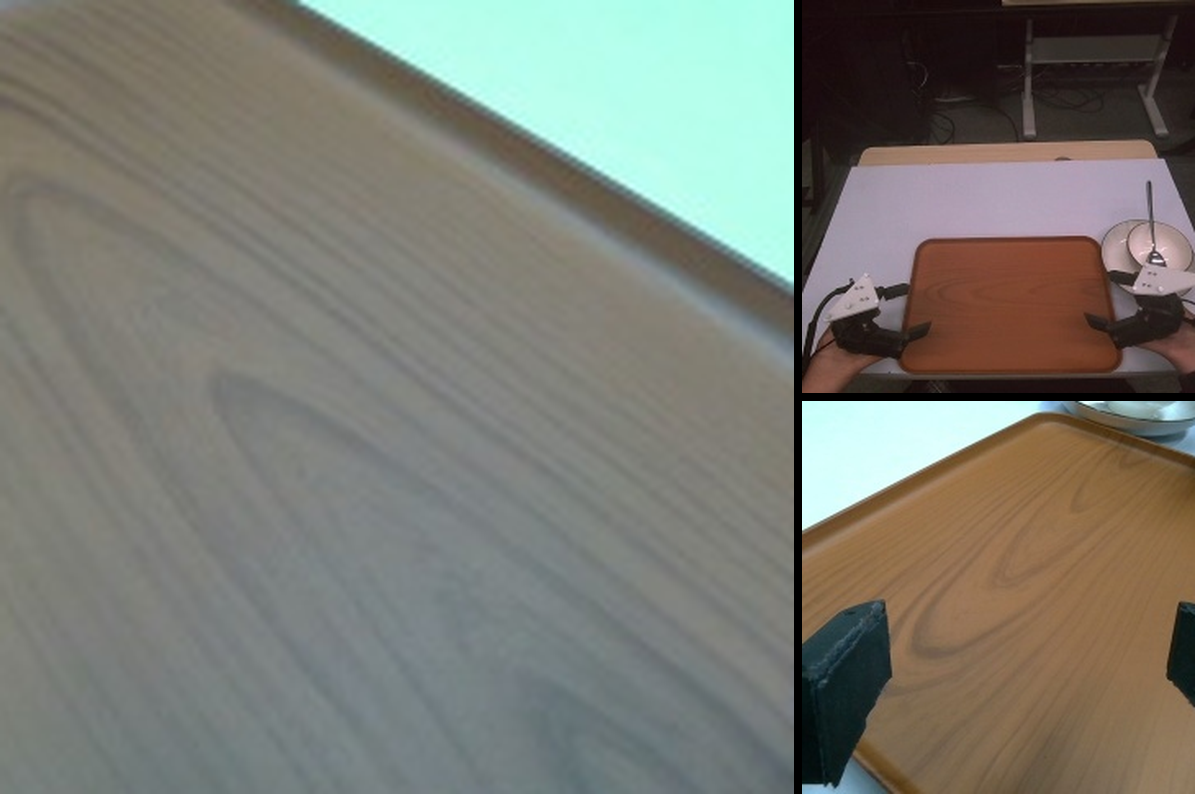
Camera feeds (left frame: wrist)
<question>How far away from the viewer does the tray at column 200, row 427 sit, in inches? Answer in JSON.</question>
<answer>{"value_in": 8.7}</answer>
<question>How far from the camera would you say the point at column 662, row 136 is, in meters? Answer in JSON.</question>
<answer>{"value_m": 0.322}</answer>
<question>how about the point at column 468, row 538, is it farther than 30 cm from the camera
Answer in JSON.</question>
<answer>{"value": false}</answer>
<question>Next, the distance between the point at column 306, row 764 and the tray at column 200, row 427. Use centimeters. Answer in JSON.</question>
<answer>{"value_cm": 8.3}</answer>
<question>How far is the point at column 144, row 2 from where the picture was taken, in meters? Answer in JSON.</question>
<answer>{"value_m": 0.374}</answer>
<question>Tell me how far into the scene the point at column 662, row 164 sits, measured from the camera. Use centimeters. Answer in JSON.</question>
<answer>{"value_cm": 31.1}</answer>
